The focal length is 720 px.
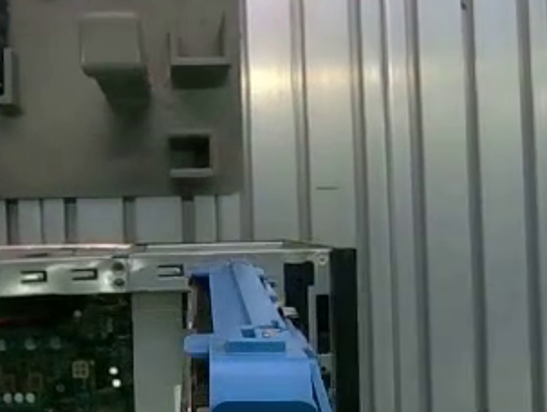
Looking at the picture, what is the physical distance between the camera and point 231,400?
11.2cm

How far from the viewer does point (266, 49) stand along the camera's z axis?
0.497 metres

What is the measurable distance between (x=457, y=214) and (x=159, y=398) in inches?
10.69

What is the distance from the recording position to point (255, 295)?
0.169m

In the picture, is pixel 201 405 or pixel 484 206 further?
pixel 484 206

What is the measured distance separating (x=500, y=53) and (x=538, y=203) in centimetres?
10.8

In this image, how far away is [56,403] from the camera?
45.3cm

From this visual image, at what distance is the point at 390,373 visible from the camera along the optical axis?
1.653ft

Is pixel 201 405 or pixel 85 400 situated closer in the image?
pixel 201 405

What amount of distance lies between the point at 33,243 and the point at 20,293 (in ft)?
0.580

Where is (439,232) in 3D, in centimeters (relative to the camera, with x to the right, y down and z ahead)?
(11.4, 1.8, 51.0)

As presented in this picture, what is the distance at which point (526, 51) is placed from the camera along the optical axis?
0.524 metres

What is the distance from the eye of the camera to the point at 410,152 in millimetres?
512

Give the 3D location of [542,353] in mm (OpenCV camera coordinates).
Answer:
(186, 103, 518)

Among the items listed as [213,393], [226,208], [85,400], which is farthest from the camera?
[226,208]

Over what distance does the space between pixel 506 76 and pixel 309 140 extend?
146 mm

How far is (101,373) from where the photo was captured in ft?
1.498

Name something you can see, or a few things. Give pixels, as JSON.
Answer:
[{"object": "grey tray", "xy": [78, 24]}]
